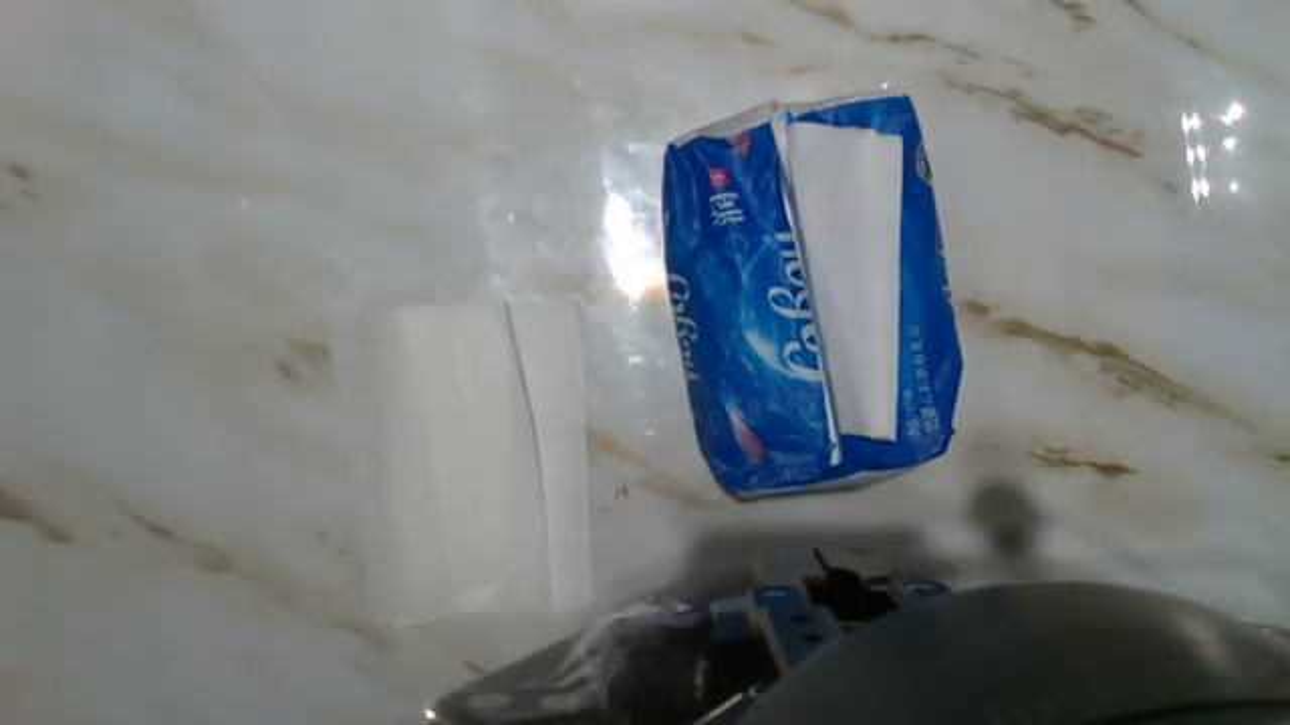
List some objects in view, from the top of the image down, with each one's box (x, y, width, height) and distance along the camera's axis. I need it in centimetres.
blue tissue pack: [663, 95, 298, 404]; 35.0 cm
white tissue: [786, 121, 117, 320]; 34.7 cm

